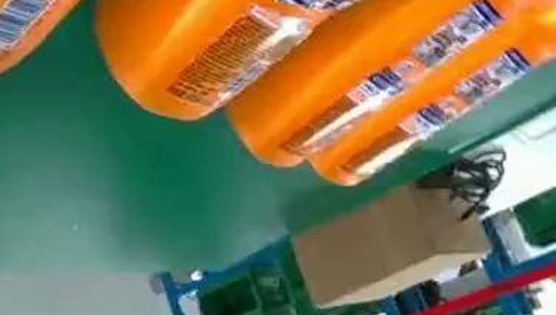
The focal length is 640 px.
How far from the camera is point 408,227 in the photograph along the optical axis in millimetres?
888

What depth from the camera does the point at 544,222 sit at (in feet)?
7.877

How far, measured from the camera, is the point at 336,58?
399mm

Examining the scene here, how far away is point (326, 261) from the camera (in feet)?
3.140

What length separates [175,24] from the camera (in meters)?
0.305

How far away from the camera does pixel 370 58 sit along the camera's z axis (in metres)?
0.397

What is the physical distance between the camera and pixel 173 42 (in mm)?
310

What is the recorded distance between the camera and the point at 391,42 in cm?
39.0
